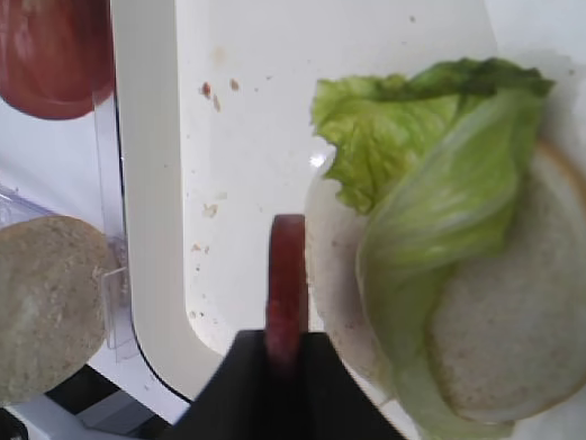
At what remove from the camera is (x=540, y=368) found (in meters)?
0.146

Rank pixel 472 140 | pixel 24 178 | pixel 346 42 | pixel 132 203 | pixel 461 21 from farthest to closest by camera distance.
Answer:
pixel 24 178
pixel 132 203
pixel 346 42
pixel 461 21
pixel 472 140

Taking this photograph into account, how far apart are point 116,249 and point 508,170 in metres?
0.211

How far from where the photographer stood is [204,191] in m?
0.232

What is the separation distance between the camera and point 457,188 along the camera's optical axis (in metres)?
0.122

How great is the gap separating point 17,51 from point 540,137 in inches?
6.77

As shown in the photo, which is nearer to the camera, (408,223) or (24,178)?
(408,223)

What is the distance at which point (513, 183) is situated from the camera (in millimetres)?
123

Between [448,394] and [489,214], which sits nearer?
[489,214]

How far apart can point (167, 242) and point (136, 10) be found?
9.7 centimetres

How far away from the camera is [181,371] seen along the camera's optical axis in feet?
0.819

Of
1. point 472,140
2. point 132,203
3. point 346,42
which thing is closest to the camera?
point 472,140

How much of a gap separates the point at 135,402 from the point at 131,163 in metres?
0.217

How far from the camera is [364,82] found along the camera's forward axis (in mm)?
132

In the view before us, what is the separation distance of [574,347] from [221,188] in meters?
0.139

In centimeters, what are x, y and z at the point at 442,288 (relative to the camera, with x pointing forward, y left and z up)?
(15.4, -4.2, -1.9)

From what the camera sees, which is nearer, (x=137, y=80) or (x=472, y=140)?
(x=472, y=140)

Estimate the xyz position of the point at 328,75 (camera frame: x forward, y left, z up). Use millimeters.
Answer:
(179, -12, 47)

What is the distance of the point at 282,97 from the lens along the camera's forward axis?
0.193 metres

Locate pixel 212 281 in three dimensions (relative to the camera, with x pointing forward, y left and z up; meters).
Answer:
(0.245, 0.036, -0.028)

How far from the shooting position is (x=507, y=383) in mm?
153

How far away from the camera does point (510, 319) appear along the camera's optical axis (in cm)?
14.8

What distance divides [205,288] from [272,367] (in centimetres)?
14.5
